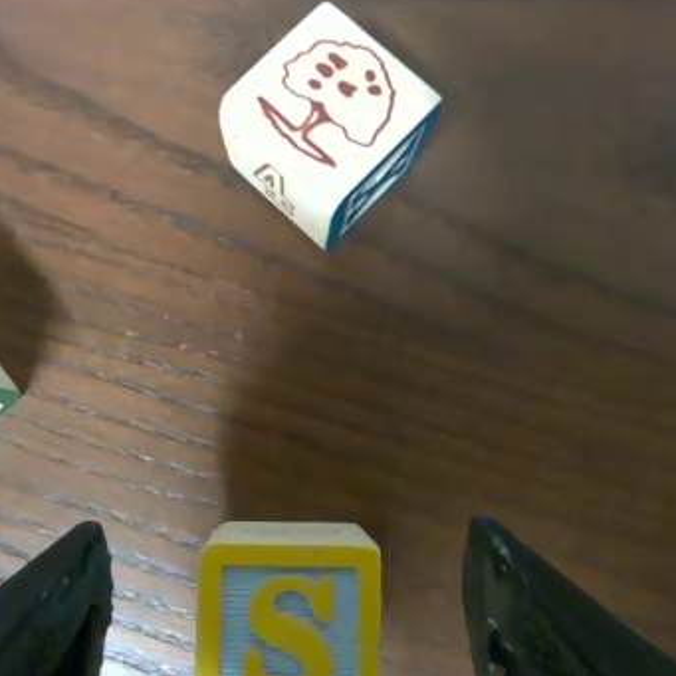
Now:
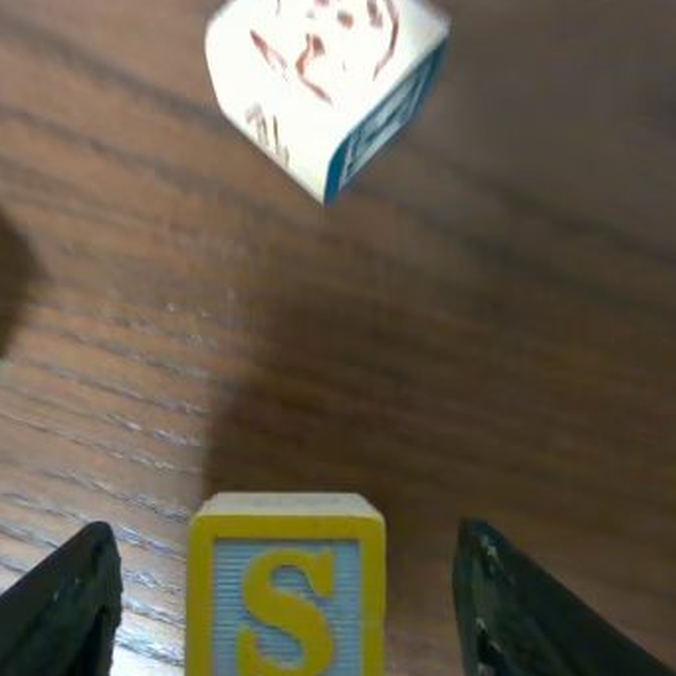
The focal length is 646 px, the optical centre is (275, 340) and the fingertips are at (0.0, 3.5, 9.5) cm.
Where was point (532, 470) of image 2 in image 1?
[520, 502]
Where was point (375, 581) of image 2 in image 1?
[372, 608]
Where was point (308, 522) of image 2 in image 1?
[309, 551]
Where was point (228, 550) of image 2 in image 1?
[236, 576]
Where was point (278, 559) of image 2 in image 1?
[281, 586]
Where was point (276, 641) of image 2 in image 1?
[280, 662]
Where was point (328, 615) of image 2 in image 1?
[328, 638]
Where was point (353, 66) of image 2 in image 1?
[354, 130]
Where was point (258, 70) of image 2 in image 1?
[268, 134]
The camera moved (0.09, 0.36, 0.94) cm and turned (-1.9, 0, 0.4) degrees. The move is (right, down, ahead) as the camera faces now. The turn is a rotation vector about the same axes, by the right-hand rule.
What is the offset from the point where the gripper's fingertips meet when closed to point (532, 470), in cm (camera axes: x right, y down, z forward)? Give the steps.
Match in image 1: (520, 502)
Lens distortion: small
Without the rotation = (520, 502) rotated by (1.9, 0, -0.4) degrees = (519, 478)
Shift in x = 519 - 532 = -13 px
Pixels from centre = 519 - 275 = 244 px
Depth = (focal length · move right - pixels from centre · move ahead) / shift = (646 · 0.09 - 244 · 0.94) / (-13) = (58.14 - 229.36) / (-13) = -171.22 / (-13) = 13.2 cm
Right of the camera = (x - centre x) · depth / focal length = (532 - 275) · 13.2 / 646 = 5.3 cm
Down from the camera = (y - centre y) · depth / focal length = (470 - 340) · 13.2 / 646 = 2.7 cm
Offset = (right, down, depth) - fingertips = (5.3, 2.7, 13.2) - (0.0, 3.5, 9.5) = (5.3, -0.8, 3.7) cm
Between the fingers? no
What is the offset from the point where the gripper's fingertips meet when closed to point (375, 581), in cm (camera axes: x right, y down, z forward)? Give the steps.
Match in image 1: (372, 608)
Lens distortion: small
Without the rotation = (372, 608) rotated by (1.9, 0, -0.4) degrees = (373, 583)
Shift in x = 373 - 375 = -2 px, too small to triangulate
Estimated depth ≈ 8.9 cm
Right of the camera = (x - centre x) · depth / focal length = (375 - 275) · 8.9 / 646 = 1.4 cm
Down from the camera = (y - centre y) · depth / focal length = (581 - 340) · 8.9 / 646 = 3.3 cm
Offset = (right, down, depth) - fingertips = (1.4, 3.3, 8.9) - (0.0, 3.5, 9.5) = (1.4, -0.2, -0.6) cm
Between the fingers? yes
